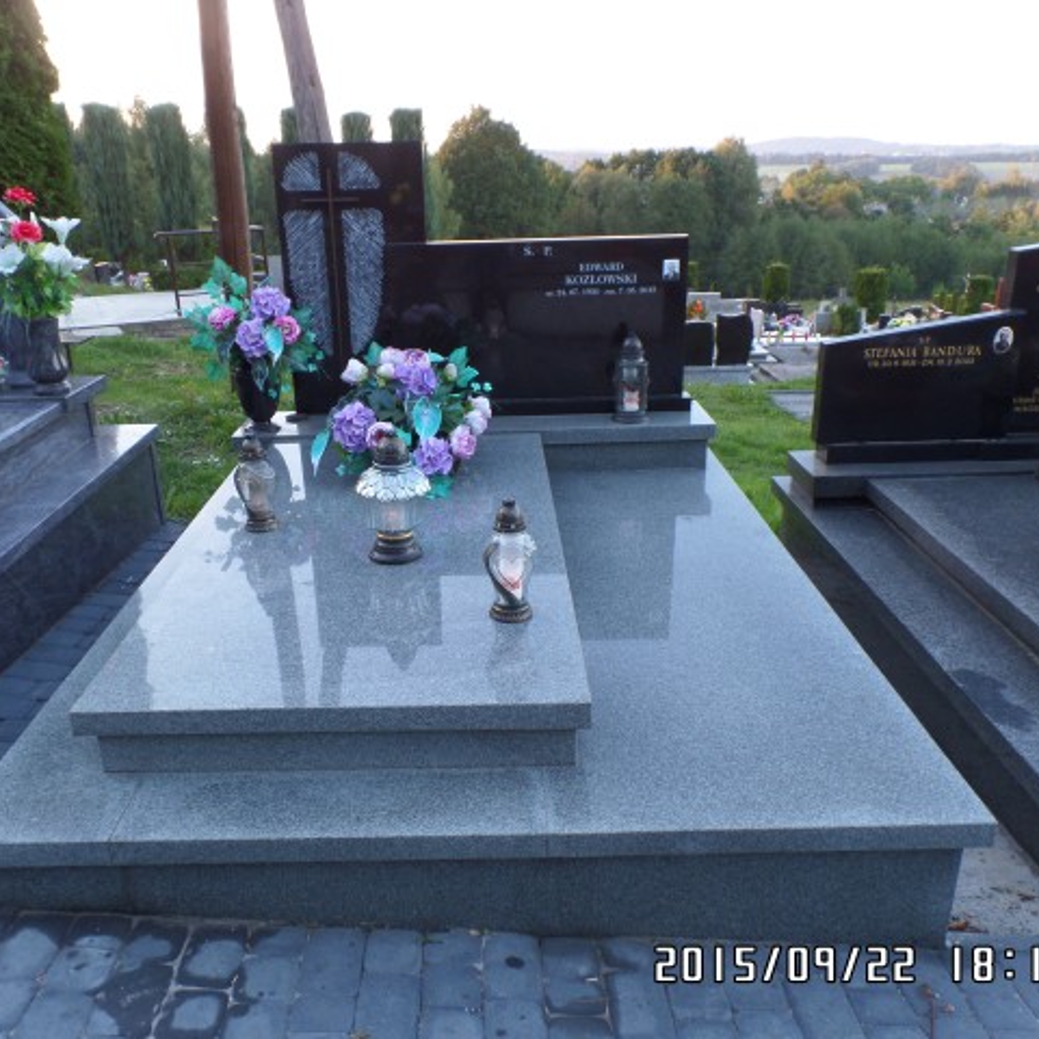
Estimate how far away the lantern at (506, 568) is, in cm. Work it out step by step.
Edge pixels: (513, 498), (504, 623)
True size ≈ 29.8 cm
Size in pixels = √((513 − 504)² + (623 − 498)²) = 125 px
Focal length ≈ 920 px
Depth = focal length × true size / size in pixels = 920 × 29.8 / 125 = 219.3 cm
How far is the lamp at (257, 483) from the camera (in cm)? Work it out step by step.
Edge pixels: (251, 434), (256, 532)
True size ≈ 29.4 cm
Size in pixels = √((256 − 251)² + (532 − 434)²) = 98 px
Depth = focal length × true size / size in pixels = 920 × 29.4 / 98 = 276.0 cm
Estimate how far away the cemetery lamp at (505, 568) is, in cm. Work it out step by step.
Edge pixels: (512, 498), (504, 623)
True size ≈ 29.7 cm
Size in pixels = √((512 − 504)² + (623 − 498)²) = 125 px
Depth = focal length × true size / size in pixels = 920 × 29.7 / 125 = 218.6 cm
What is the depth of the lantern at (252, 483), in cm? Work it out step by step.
Edge pixels: (252, 434), (255, 532)
True size ≈ 29.5 cm
Size in pixels = √((255 − 252)² + (532 − 434)²) = 98 px
Depth = focal length × true size / size in pixels = 920 × 29.5 / 98 = 276.9 cm
